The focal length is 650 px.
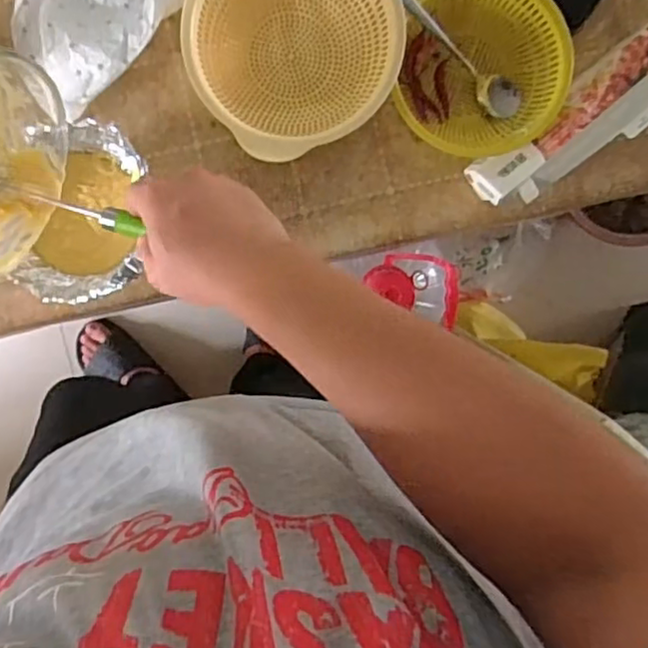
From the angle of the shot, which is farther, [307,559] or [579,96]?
[579,96]

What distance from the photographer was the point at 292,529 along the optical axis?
318mm

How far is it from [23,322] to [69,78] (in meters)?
0.28

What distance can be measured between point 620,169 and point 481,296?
513 millimetres

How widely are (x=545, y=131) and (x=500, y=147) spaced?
0.05 meters

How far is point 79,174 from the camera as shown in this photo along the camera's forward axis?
661 mm

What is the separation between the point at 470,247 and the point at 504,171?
53.6 centimetres

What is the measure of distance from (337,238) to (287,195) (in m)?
0.07

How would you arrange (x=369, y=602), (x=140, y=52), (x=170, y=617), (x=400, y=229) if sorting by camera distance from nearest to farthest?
1. (x=170, y=617)
2. (x=369, y=602)
3. (x=140, y=52)
4. (x=400, y=229)

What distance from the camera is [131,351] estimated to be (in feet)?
3.97

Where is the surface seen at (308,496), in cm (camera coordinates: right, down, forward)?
(-0.9, 9.1, 35.4)

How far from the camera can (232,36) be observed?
0.67 metres

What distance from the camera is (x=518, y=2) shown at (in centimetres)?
67.4

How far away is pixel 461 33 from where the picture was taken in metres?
0.72

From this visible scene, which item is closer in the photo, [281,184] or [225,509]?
[225,509]

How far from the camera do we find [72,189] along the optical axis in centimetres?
66.0

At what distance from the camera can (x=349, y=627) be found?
25.9cm

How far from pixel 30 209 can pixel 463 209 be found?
1.498 ft

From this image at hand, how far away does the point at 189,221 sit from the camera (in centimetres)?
39.3

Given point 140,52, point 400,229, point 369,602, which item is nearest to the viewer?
point 369,602

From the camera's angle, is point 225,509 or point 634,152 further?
point 634,152

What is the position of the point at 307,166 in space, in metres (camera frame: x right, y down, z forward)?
(-0.020, -0.179, 0.729)

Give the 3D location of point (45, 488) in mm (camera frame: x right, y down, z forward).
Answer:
(-225, 132, 524)
